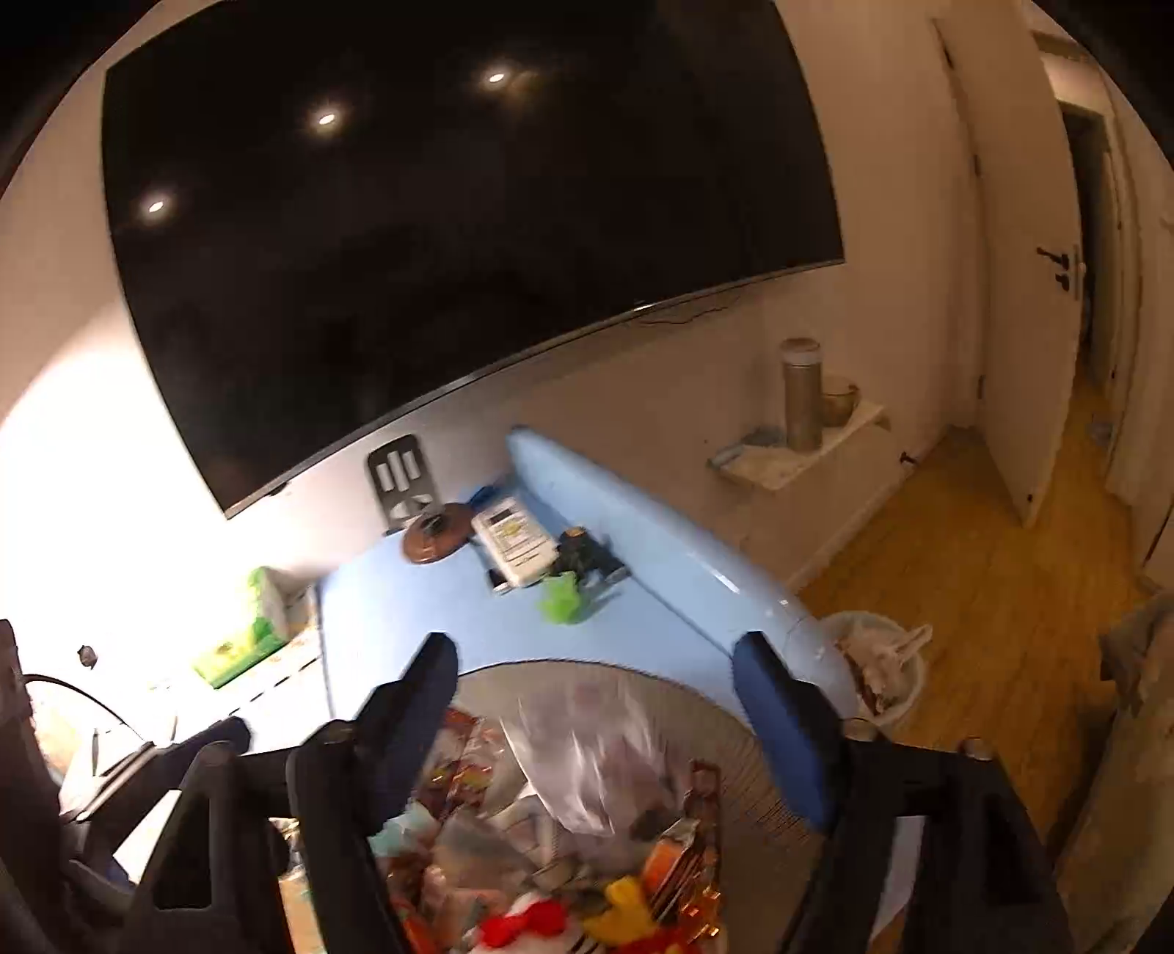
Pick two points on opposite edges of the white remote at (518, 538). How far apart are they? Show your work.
Real size ≈ 5.5 cm
Edges: (493, 558), (538, 523)
Size in the image = √((538 − 493)² + (558 − 523)²) = 57 px
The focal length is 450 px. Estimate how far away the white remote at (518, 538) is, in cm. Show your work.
Distance = focal length × real size ÷ size in the image = 450 × 5.5 ÷ 57 = 43.4 cm
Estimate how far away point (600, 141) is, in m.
0.348
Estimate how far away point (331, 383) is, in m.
0.325
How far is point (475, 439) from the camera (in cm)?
51.5
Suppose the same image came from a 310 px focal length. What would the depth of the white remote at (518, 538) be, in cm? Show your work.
Distance = focal length × real size ÷ size in the image = 310 × 5.5 ÷ 57 = 29.9 cm
